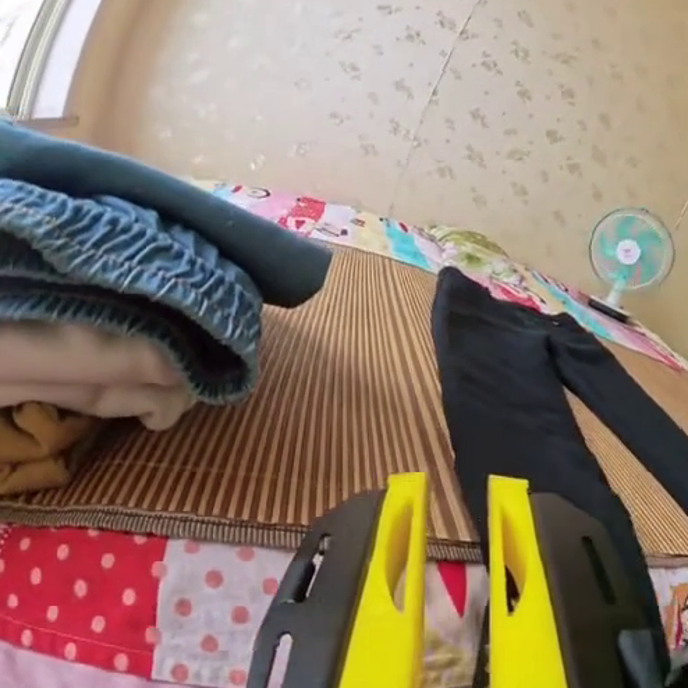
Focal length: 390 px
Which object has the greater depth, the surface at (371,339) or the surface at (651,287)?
The surface at (651,287)
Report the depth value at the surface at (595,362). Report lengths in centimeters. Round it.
Around 69 centimeters
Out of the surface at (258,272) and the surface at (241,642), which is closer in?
The surface at (241,642)
